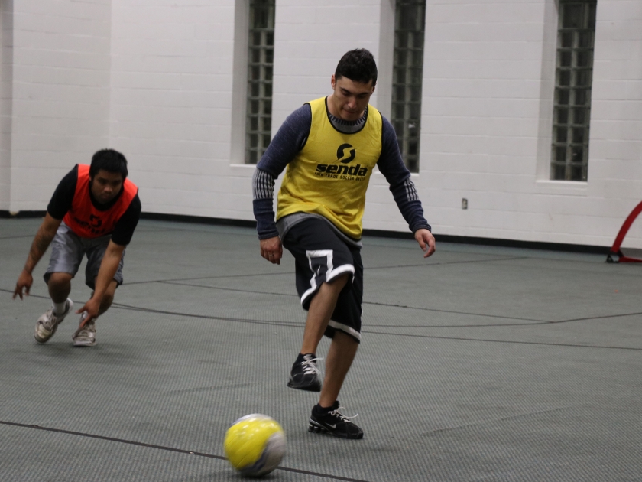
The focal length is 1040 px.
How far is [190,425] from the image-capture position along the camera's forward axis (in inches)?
174

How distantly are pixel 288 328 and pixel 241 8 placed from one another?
30.4ft

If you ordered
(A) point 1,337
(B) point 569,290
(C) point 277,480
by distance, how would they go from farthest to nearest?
(B) point 569,290 → (A) point 1,337 → (C) point 277,480

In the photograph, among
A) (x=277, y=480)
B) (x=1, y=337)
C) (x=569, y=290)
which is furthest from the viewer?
(x=569, y=290)

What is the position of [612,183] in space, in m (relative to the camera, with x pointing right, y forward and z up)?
(3.61, 12.82, 0.71)

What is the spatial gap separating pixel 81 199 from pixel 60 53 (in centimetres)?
1032

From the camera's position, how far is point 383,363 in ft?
19.5

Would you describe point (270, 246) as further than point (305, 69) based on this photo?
No

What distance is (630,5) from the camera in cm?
1249

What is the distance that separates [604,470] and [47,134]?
13.1 metres

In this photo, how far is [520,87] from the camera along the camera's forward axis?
43.6 feet

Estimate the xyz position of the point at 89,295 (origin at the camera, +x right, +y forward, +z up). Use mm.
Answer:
(-1839, 8264, -435)

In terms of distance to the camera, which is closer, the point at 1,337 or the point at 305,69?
the point at 1,337

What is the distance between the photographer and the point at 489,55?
44.2 ft

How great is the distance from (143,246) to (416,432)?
27.2 ft

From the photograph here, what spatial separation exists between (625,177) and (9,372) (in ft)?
30.2

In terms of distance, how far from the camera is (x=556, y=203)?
13.2m

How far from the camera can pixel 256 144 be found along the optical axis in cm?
1572

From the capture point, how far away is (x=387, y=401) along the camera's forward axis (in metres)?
5.01

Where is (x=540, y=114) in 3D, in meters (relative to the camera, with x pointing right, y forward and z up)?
(2.81, 13.22, 1.61)

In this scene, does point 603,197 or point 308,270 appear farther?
point 603,197

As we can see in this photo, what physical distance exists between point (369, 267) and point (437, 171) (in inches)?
135

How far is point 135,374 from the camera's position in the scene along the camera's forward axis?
5484mm
